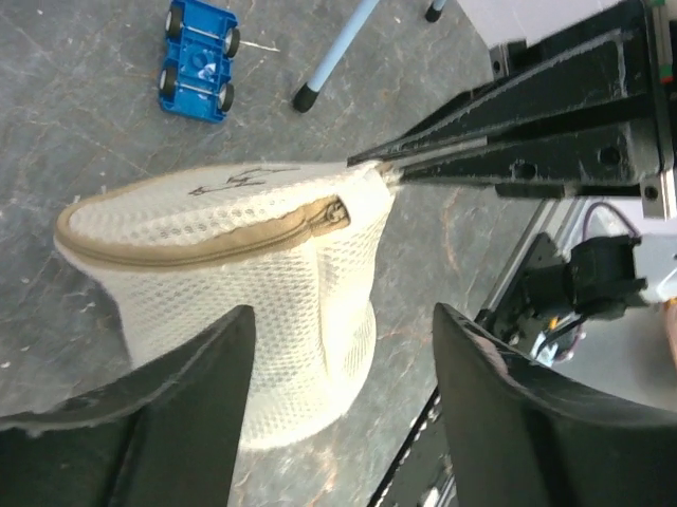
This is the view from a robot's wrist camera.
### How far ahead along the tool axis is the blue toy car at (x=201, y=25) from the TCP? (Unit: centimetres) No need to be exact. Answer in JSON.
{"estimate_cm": 31}

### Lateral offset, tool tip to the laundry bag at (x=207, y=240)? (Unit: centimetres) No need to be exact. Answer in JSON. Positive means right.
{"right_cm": -5}

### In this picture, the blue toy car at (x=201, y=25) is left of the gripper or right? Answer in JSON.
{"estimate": "left"}

